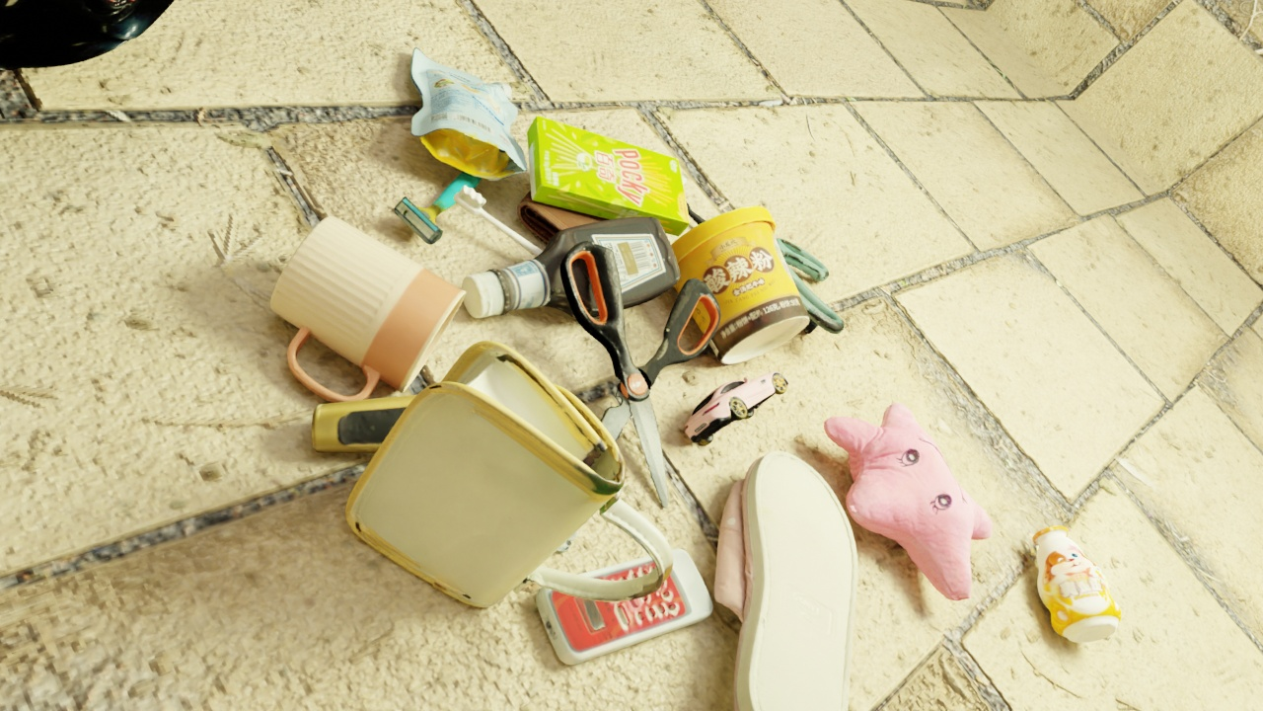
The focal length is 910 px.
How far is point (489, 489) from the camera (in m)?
0.51
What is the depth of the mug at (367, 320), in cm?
62.6
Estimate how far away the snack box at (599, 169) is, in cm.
85.5
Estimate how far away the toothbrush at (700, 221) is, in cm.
97.6
